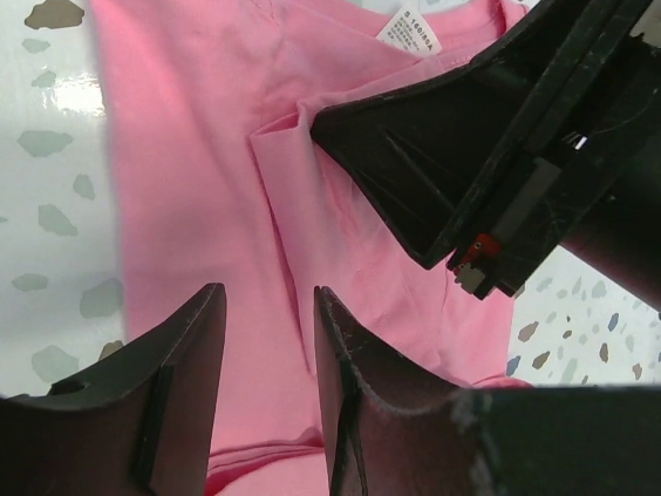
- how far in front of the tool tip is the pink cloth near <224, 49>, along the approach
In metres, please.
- ~0.074 m.
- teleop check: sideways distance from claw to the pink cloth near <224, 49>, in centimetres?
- 1.6 cm to the left.
